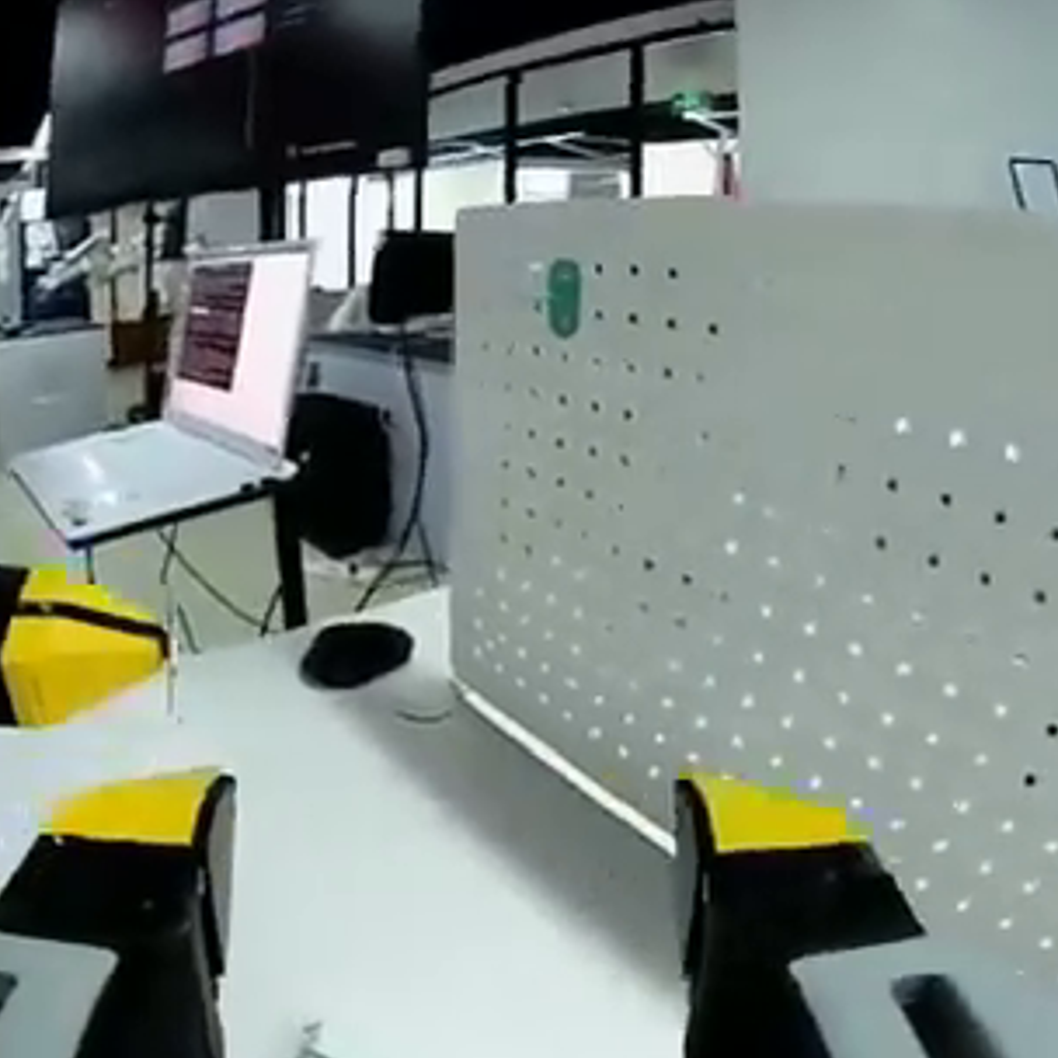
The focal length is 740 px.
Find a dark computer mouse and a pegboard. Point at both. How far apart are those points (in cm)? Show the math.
Dark computer mouse: pixel (349, 652), depth ≈ 61.1 cm
Pegboard: pixel (1052, 652), depth ≈ 20.1 cm
Difference across the image ≈ 33.0 cm
Depth difference = 61.1 - 20.1 = 41.0 cm
Total distance = √(difference across the image² + depth difference²) = √(33.0² + 41.0²) = 52.6 cm
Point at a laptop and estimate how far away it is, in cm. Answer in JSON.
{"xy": [210, 450], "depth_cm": 85.7}
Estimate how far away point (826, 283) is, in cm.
27.8
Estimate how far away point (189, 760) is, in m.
0.470
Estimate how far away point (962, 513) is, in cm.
23.5
